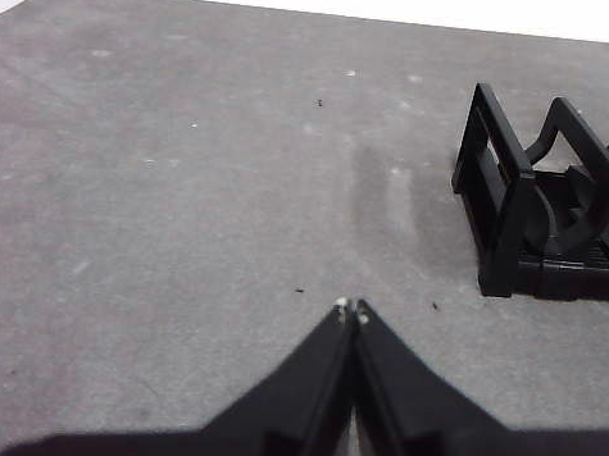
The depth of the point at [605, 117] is 20.7 in.
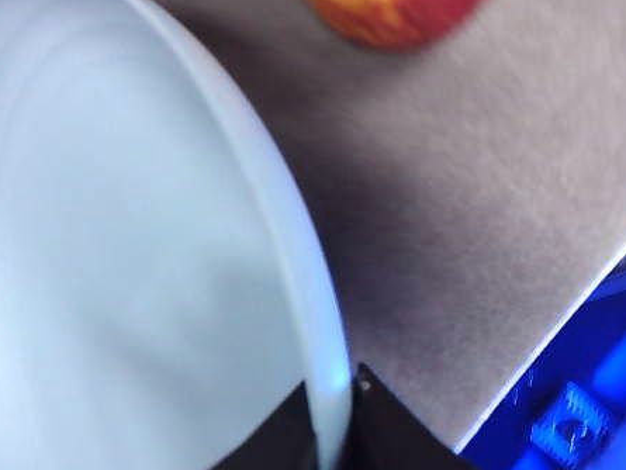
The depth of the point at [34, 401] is 9.0 in.
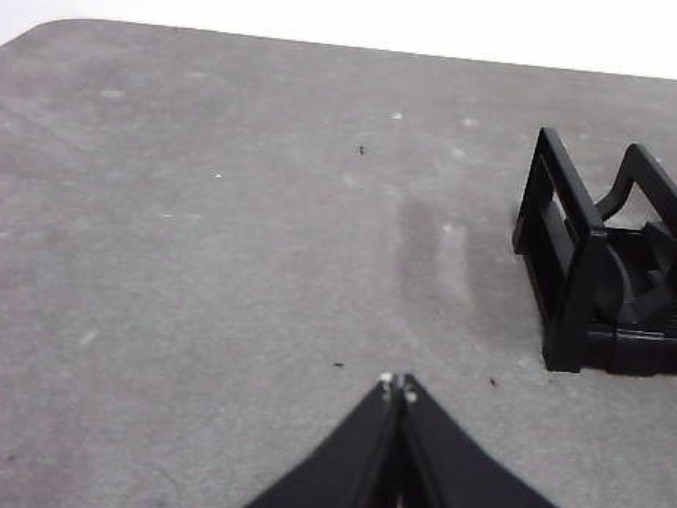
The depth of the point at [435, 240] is 15.8 in.
